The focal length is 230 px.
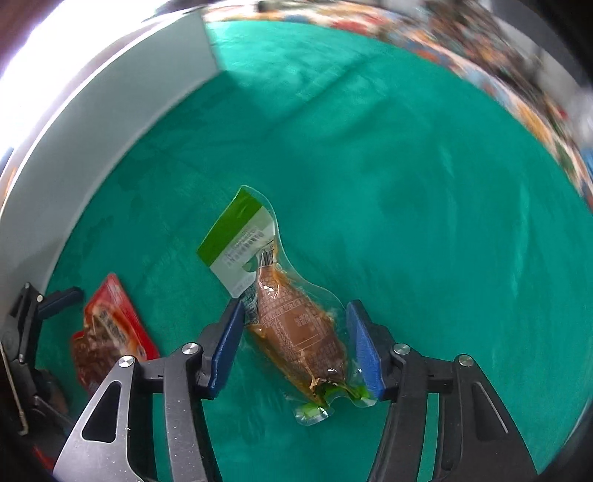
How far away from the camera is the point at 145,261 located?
0.169m

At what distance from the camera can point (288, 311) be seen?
0.118 meters

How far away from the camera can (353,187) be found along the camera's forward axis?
17.8 centimetres

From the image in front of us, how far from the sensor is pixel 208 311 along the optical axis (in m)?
0.151

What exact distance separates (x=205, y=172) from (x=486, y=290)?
27.2 cm

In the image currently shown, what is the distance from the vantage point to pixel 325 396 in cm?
10.9

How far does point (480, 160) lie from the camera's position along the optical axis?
0.599ft

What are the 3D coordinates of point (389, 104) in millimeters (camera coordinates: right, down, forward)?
(112, -163, 213)

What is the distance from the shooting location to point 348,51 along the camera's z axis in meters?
0.268

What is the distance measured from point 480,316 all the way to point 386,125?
0.663 feet

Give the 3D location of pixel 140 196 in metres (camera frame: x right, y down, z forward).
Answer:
(-0.153, -0.048, 0.191)

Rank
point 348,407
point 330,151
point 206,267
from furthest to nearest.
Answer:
point 330,151, point 206,267, point 348,407

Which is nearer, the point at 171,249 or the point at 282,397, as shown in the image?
the point at 282,397

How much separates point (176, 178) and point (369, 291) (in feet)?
0.640

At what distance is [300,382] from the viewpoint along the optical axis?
0.361 ft

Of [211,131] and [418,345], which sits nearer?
[418,345]

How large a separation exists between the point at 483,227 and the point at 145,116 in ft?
1.242
